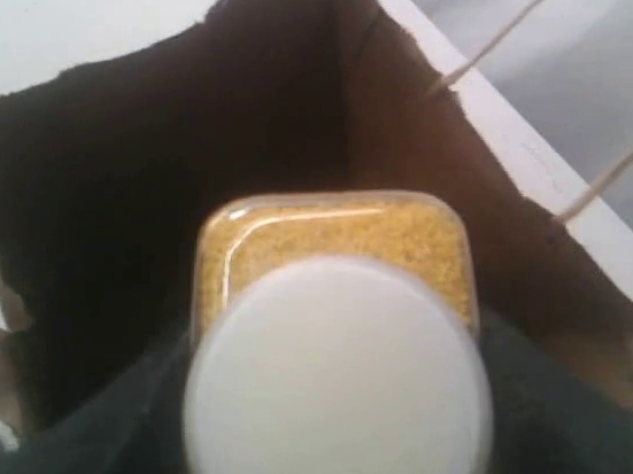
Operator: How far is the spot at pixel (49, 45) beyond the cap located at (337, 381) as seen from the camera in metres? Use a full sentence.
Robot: Subtracting the depth of the cap located at (337, 381) from that of the spot at pixel (49, 45) gives 0.397 meters.
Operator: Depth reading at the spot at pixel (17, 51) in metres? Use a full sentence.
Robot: The z-distance from the camera to the spot at pixel (17, 51) is 0.460 meters.
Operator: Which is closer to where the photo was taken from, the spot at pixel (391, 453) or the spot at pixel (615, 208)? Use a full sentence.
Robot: Between the spot at pixel (391, 453) and the spot at pixel (615, 208), the one that comes first in depth is the spot at pixel (391, 453).
